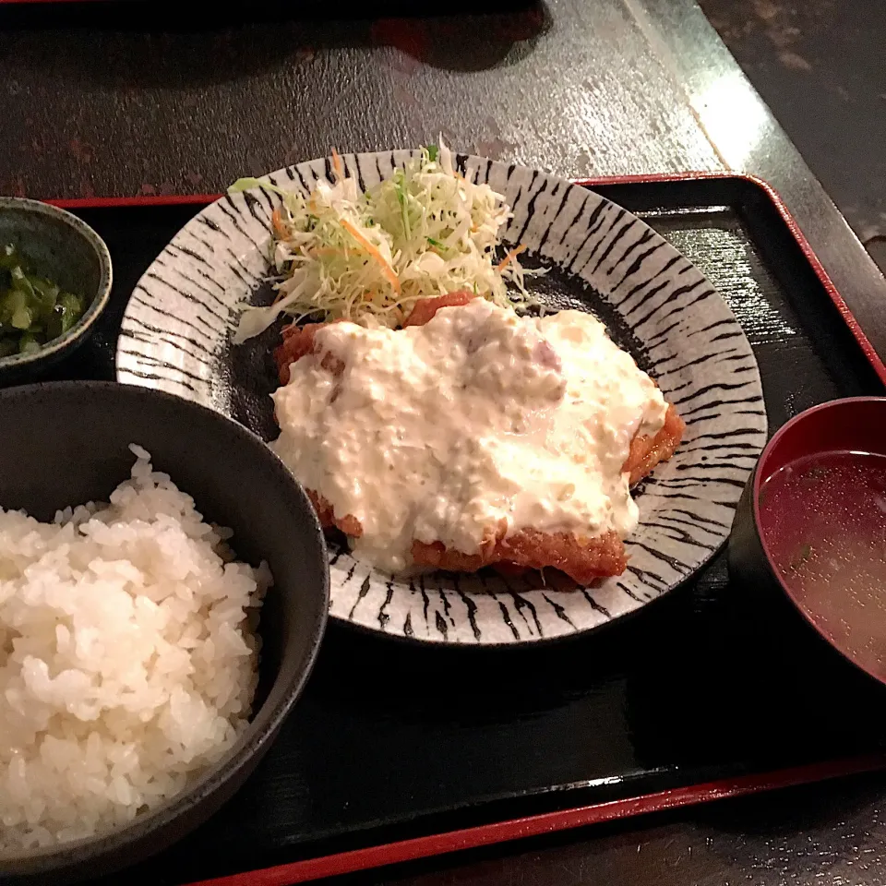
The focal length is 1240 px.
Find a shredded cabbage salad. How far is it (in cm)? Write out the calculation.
Pixel: (386, 245)
Opposite edges: (275, 264), (508, 217)
Size in the image = sqrt((508 - 275)^2 + (264 - 217)^2) = 238 px
Actual size ≈ 10.2 cm
Distance = focal length * actual size / size in the image = 1240 * 10.2 / 238 = 53.1 cm
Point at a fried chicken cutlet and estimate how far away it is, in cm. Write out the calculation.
Pixel: (512, 413)
Opposite edges: (277, 397), (667, 458)
Size in the image = sqrt((667 - 277)^2 + (458 - 397)^2) = 395 px
Actual size ≈ 14.6 cm
Distance = focal length * actual size / size in the image = 1240 * 14.6 / 395 = 45.8 cm
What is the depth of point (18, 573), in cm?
37.1
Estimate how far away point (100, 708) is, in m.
0.34
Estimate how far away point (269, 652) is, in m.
0.38
